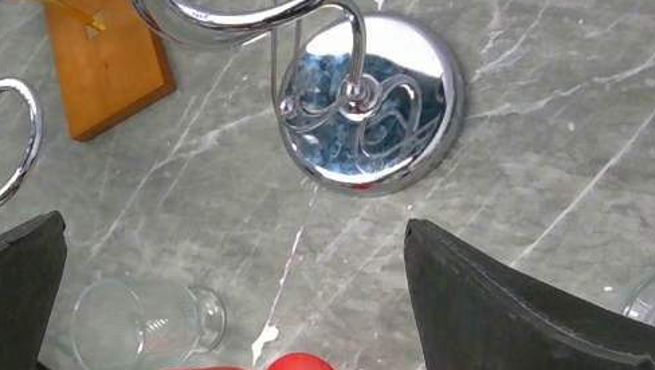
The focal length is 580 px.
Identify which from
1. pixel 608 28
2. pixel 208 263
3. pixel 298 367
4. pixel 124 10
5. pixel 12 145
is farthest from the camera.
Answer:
pixel 12 145

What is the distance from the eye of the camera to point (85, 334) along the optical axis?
52.4cm

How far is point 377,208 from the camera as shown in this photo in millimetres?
454

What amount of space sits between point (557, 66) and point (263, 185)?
0.239m

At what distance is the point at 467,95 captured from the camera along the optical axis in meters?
0.444

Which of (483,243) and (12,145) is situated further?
(12,145)

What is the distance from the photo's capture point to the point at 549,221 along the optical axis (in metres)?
0.413

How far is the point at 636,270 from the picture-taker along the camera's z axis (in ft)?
1.284

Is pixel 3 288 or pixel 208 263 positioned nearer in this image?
pixel 3 288

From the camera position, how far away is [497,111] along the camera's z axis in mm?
435

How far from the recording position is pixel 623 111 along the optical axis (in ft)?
1.337

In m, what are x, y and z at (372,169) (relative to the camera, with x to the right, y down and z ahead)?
(0.032, -0.012, 0.442)

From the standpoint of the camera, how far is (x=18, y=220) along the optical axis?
0.587 meters

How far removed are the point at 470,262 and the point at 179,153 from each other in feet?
1.470

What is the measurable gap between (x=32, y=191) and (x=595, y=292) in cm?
52.1

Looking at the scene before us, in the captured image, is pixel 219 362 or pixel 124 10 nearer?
pixel 219 362

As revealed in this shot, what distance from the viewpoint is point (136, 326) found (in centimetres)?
50.9

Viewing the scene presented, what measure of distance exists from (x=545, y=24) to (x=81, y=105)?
1.376ft

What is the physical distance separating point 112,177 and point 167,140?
0.071m

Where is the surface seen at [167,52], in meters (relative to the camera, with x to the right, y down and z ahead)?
(-0.157, -0.129, 0.549)

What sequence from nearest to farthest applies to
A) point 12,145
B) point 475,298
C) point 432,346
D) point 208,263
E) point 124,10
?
point 475,298 < point 432,346 < point 208,263 < point 124,10 < point 12,145

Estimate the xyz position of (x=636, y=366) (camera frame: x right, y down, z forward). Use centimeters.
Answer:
(3.1, 1.8, 6.4)
